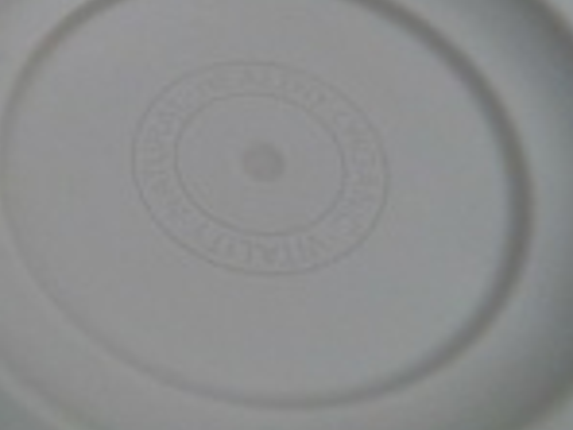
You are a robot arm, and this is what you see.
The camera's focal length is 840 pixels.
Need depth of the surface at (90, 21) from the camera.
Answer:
roughly 8.8 cm
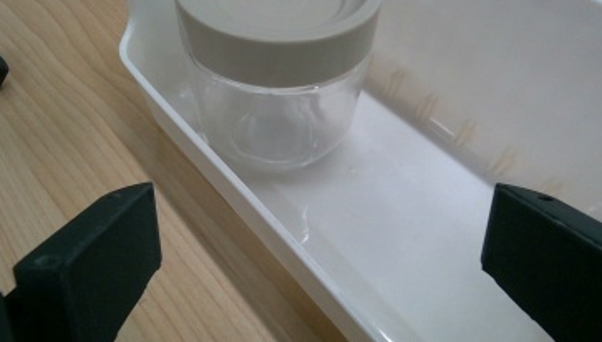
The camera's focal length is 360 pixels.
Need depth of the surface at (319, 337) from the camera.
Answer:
roughly 14.9 cm
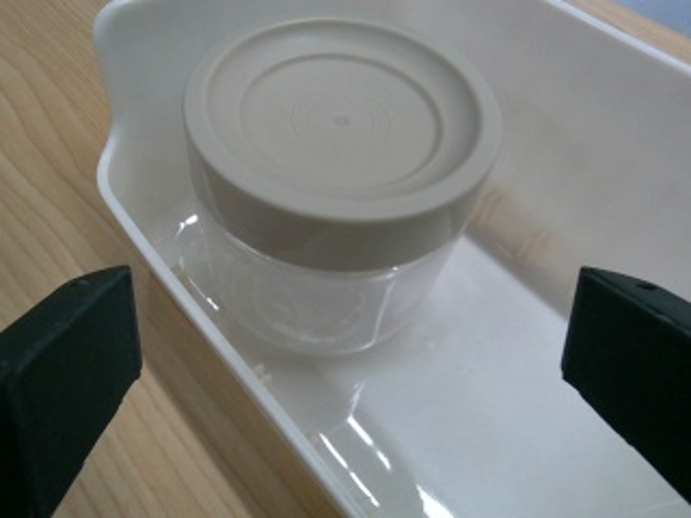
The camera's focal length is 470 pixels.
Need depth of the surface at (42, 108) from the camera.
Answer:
roughly 22.9 cm
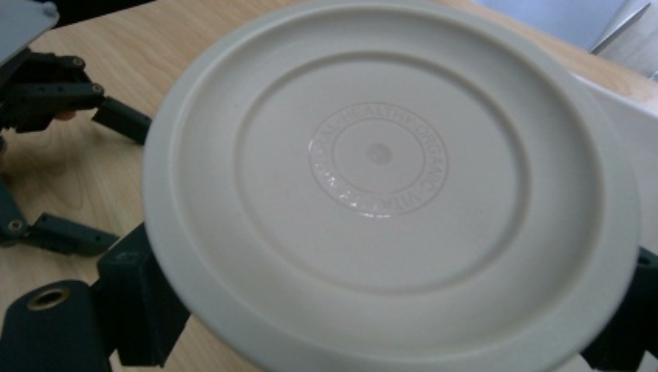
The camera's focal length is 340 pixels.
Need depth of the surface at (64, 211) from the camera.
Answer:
roughly 22.9 cm
